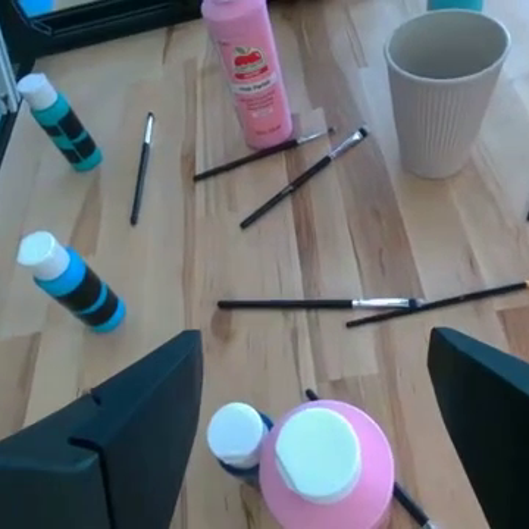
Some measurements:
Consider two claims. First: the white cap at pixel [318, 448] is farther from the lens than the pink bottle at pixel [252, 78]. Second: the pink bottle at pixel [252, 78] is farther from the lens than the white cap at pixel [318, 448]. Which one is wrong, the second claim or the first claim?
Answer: the first claim
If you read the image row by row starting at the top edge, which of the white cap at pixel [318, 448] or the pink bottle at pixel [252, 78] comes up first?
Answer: the pink bottle
